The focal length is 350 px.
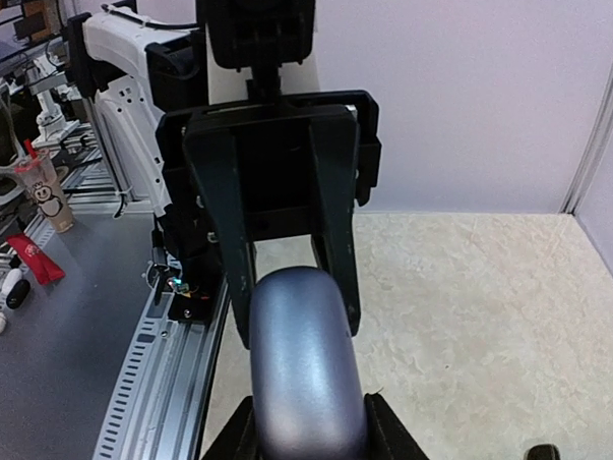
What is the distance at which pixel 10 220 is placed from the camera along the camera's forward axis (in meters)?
1.541

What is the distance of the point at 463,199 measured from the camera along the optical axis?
684 mm

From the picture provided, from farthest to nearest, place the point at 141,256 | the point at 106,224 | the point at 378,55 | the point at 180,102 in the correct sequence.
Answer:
the point at 106,224 → the point at 141,256 → the point at 378,55 → the point at 180,102

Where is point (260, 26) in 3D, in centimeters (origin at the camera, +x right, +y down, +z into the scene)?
(-1.5, -6.6, 10.0)

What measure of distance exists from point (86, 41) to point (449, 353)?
0.613 meters

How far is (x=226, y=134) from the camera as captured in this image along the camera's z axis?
0.128m

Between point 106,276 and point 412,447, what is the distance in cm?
62.0

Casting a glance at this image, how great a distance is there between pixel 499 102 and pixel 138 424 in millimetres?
762

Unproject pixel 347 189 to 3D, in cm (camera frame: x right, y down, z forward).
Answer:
(1.4, -1.4, 12.0)

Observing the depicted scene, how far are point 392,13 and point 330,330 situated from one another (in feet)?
1.767

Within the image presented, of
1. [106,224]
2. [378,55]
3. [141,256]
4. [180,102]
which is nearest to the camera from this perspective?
[180,102]

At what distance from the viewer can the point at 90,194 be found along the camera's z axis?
0.757m

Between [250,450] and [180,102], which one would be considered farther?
[180,102]

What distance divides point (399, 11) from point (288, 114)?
0.460m

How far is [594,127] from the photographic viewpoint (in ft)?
1.737

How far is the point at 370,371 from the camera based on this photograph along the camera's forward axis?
0.412 metres

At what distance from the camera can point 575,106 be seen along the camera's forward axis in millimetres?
513

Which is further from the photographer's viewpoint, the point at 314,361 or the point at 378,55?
the point at 378,55

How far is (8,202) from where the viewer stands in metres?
1.455

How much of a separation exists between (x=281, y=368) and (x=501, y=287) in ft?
1.754

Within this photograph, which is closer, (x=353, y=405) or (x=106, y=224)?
(x=353, y=405)

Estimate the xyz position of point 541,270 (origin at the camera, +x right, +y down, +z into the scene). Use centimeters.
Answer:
(41.6, 7.1, 51.5)

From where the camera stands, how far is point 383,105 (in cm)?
56.7
